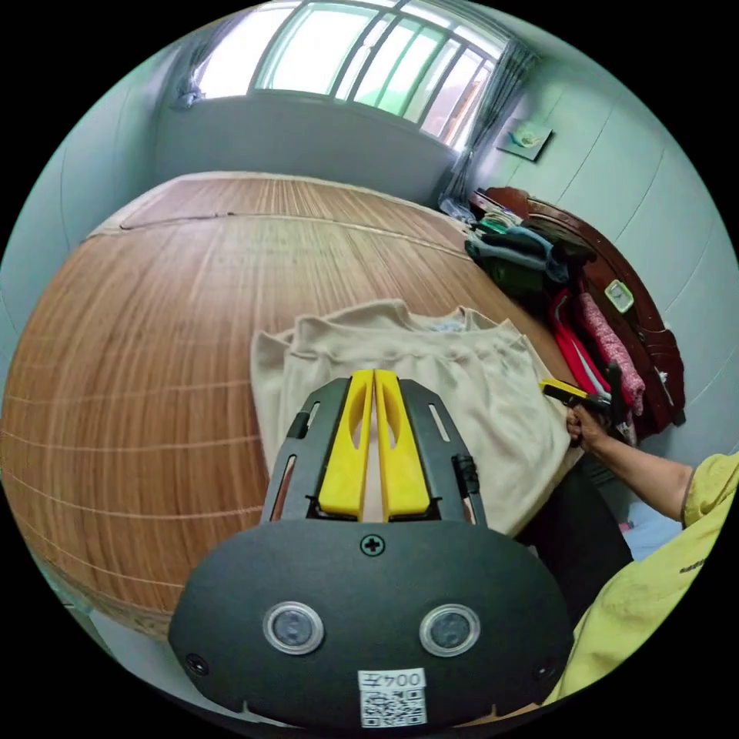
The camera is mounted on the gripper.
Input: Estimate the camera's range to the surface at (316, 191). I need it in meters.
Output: 0.759 meters
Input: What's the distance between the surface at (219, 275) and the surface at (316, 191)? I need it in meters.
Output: 0.802 meters
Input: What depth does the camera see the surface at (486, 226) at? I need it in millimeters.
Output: 1061 millimeters
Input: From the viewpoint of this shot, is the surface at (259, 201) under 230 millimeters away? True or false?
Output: false
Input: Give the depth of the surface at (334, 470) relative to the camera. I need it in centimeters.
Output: 7.1 centimeters
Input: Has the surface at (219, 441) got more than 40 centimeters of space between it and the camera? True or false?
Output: false
